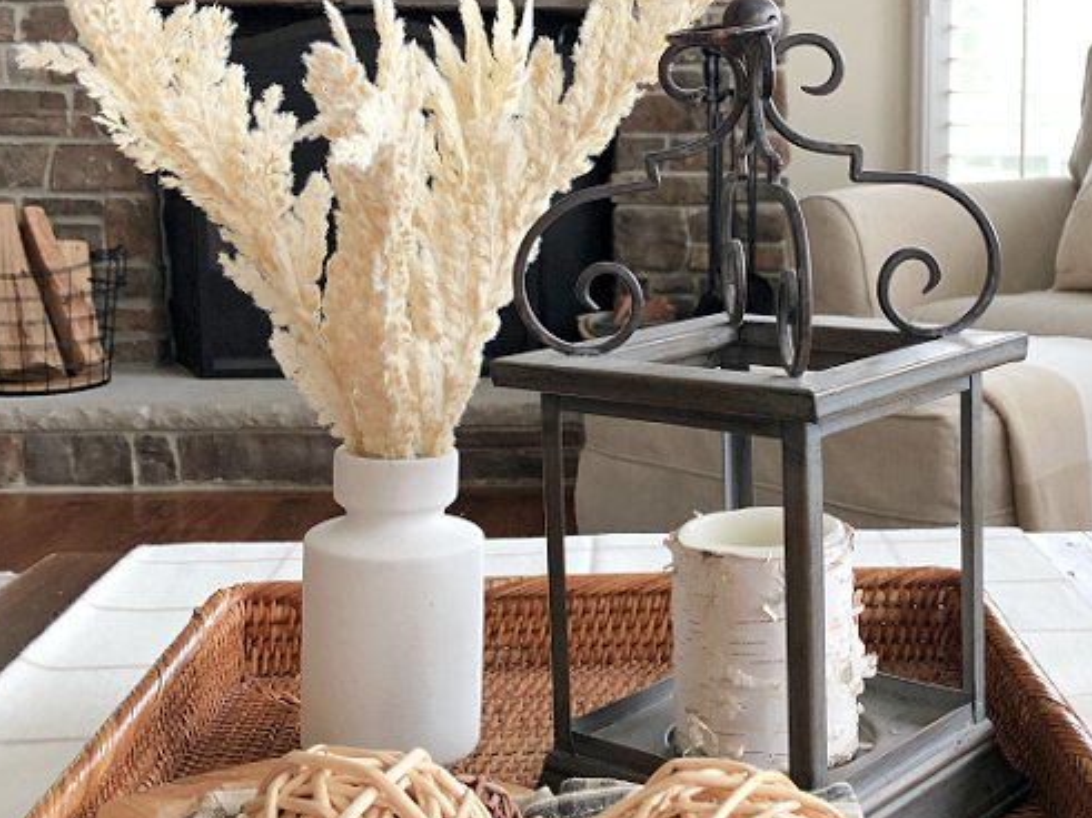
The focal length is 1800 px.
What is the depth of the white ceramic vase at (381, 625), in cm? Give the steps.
Edge pixels: (451, 450), (447, 765)
Real size ~ 16.3 cm
Size in pixels = sqrt((451 - 447)**2 + (765 - 450)**2) = 315 px
Distance from the camera = focal length * real size / size in pixels = 1800 * 16.3 / 315 = 93.1 cm
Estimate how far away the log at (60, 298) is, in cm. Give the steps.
Edge pixels: (41, 207), (98, 374)
Real size ~ 38.0 cm
Size in pixels = sqrt((98 - 41)**2 + (374 - 207)**2) = 176 px
Distance from the camera = focal length * real size / size in pixels = 1800 * 38.0 / 176 = 388.6 cm
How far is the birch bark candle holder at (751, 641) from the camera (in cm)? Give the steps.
Edge pixels: (771, 508), (771, 770)
Real size ~ 12.9 cm
Size in pixels = 770 - 508 = 262 px
Distance from the camera = focal length * real size / size in pixels = 1800 * 12.9 / 262 = 88.6 cm
